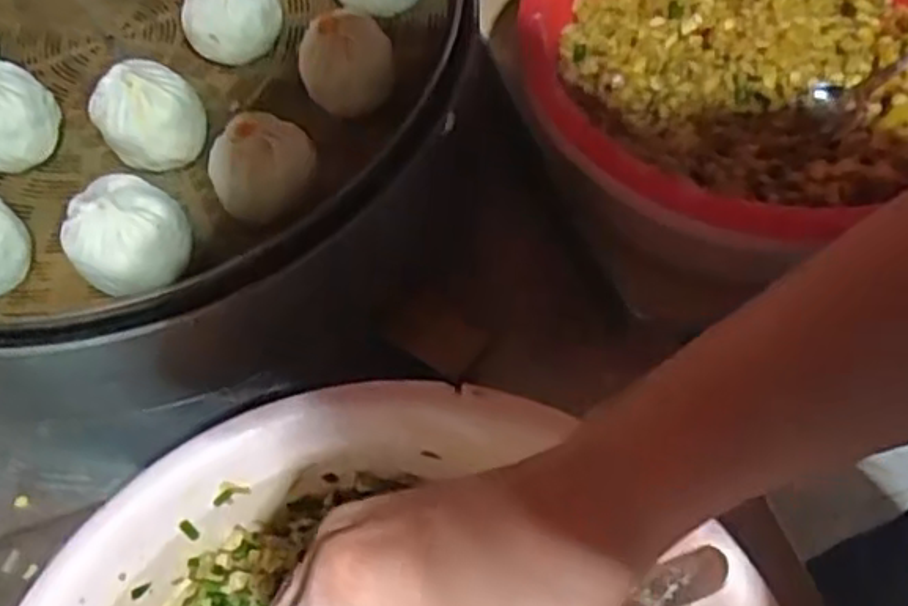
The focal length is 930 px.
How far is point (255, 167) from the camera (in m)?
0.52
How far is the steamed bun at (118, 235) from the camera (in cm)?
51.3
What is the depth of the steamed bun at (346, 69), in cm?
57.3
